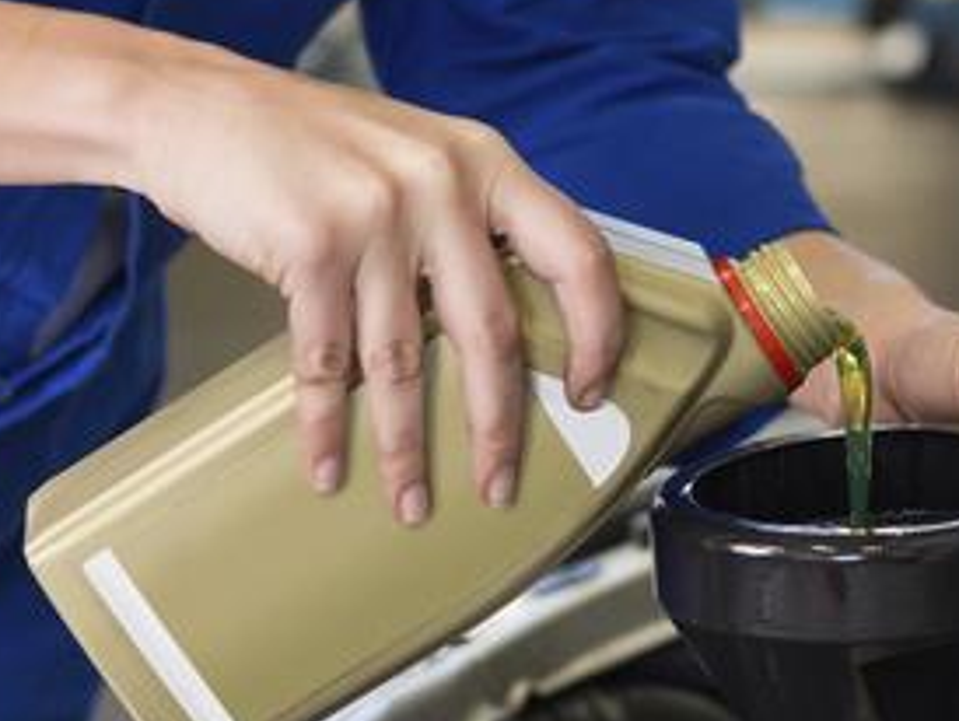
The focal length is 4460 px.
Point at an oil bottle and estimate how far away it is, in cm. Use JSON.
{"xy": [341, 572], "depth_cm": 131.3}
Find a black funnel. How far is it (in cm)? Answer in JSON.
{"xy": [883, 600], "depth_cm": 125.2}
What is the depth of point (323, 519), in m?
1.302
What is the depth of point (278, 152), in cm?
123.8
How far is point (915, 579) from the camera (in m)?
1.251
